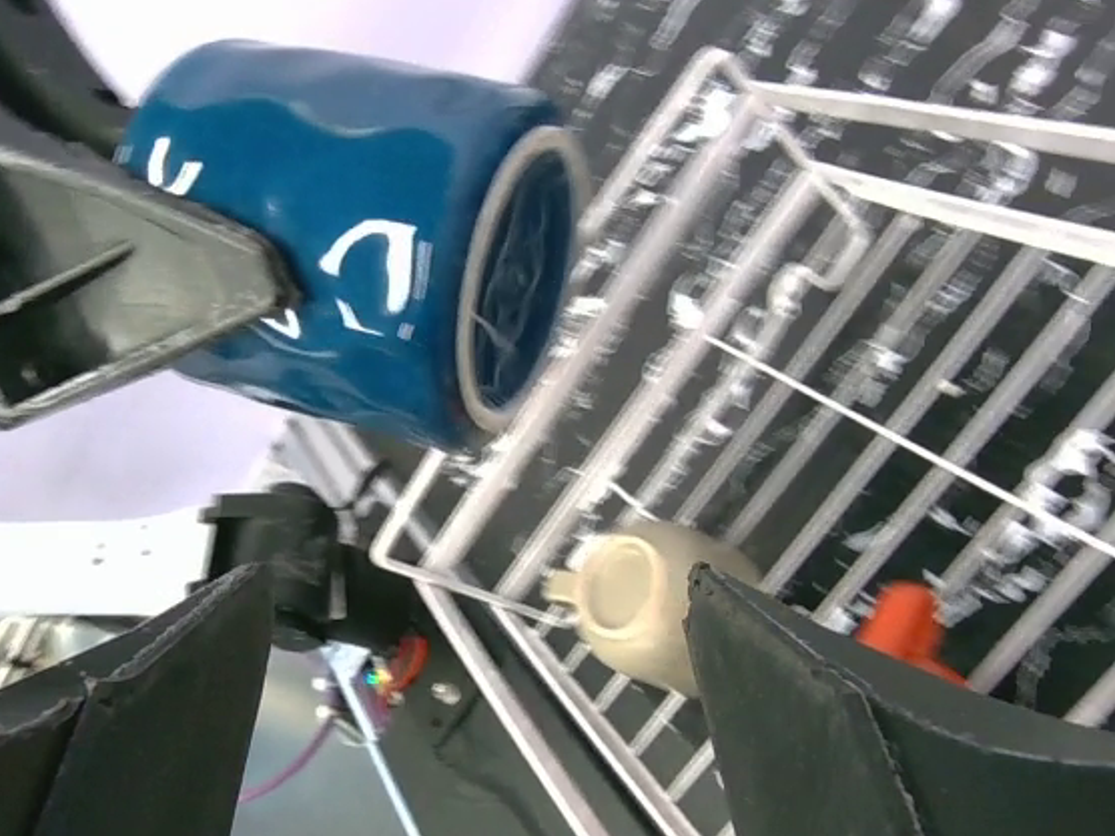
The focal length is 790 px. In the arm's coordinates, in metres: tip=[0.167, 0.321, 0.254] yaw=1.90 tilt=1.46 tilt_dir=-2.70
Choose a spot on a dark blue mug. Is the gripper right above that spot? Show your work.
Dark blue mug: pixel (420, 195)
Spot straight below the gripper: (935, 762)
Offset right in the picture ≈ 0.024 m (measured parallel to the ground, though from here the point appears left of the landing spot)
Offset up in the picture ≈ 0.057 m
Picture right, in the arm's axes = (cos(yaw), sin(yaw)) = (cos(1.90), sin(1.90)) = (-0.323, 0.946)
Picture up, in the arm's axes = (-sin(yaw), cos(yaw)) = (-0.946, -0.323)
Move = offset right × picture right + offset up × picture up = 0.024 × (-0.323, 0.946) + 0.057 × (-0.946, -0.323) = (-0.062, 0.004) m
Goal = tip + move = (0.167, 0.321) + (-0.062, 0.004) = (0.105, 0.325) m
Length of the move = √((-0.062)² + 0.004²) = 0.062 m
Lined up (within 0.02 m)? 0.062 ≥ 0.02, so no
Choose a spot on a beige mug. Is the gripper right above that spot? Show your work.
Beige mug: pixel (628, 586)
Spot straight below the gripper: (935, 762)
Offset right in the picture ≈ -0.058 m
Offset up in the picture ≈ 0.059 m
Picture right, in the arm's axes = (cos(yaw), sin(yaw)) = (cos(1.90), sin(1.90)) = (-0.323, 0.946)
Picture up, in the arm's axes = (-sin(yaw), cos(yaw)) = (-0.946, -0.323)
Move = offset right × picture right + offset up × picture up = -0.058 × (-0.323, 0.946) + 0.059 × (-0.946, -0.323) = (-0.037, -0.074) m
Goal = tip + move = (0.167, 0.321) + (-0.037, -0.074) = (0.130, 0.247) m
Length of the move = √((-0.037)² + (-0.074)²) = 0.083 m
Lined up (within 0.02 m)? 0.083 ≥ 0.02, so no
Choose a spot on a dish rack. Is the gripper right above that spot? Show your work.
Dish rack: pixel (781, 325)
Spot straight below the gripper: (935, 762)
Offset right in the picture ≈ -0.010 m
Offset up in the picture ≈ 0.216 m
Picture right, in the arm's axes = (cos(yaw), sin(yaw)) = (cos(1.90), sin(1.90)) = (-0.323, 0.946)
Picture up, in the arm's axes = (-sin(yaw), cos(yaw)) = (-0.946, -0.323)
Move = offset right × picture right + offset up × picture up = -0.010 × (-0.323, 0.946) + 0.216 × (-0.946, -0.323) = (-0.201, -0.079) m
Goal = tip + move = (0.167, 0.321) + (-0.201, -0.079) = (-0.034, 0.242) m
Length of the move = √((-0.201)² + (-0.079)²) = 0.216 m
Lined up (within 0.02 m)? 0.216 ≥ 0.02, so no
